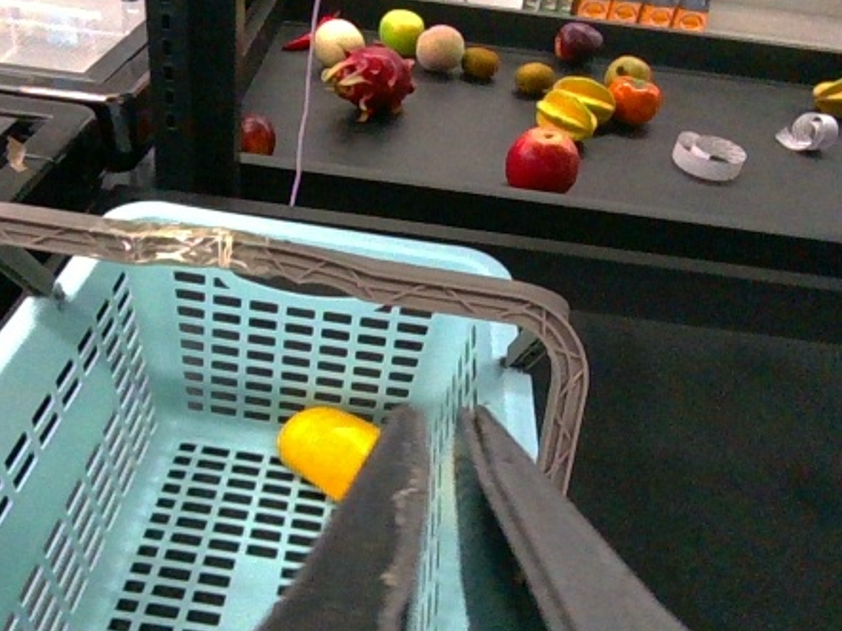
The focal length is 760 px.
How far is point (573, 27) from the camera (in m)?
1.413
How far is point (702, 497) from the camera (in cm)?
63.1
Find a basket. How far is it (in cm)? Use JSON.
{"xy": [42, 523], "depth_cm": 42.9}
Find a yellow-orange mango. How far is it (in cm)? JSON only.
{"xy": [327, 447], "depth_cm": 55.7}
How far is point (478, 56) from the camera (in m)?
1.332
